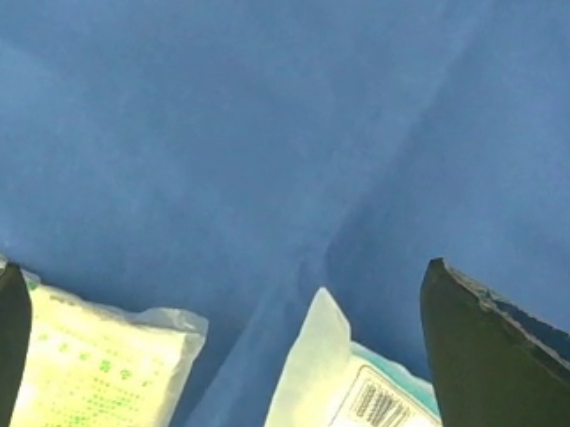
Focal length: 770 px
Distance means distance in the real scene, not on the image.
Straight-line distance, the point at (348, 350) to the point at (127, 230): 3.7 inches.
Relative to the camera, the point at (348, 350) sits at a depth of 10.5 inches.
Measured in 3D, the distance from the point at (115, 73) to the point at (152, 106) is 0.8 inches.
The segment joining the point at (346, 212) and the point at (232, 94) has a length of 2.5 inches.
The point at (232, 94) appears at a camera distance of 11.7 inches.
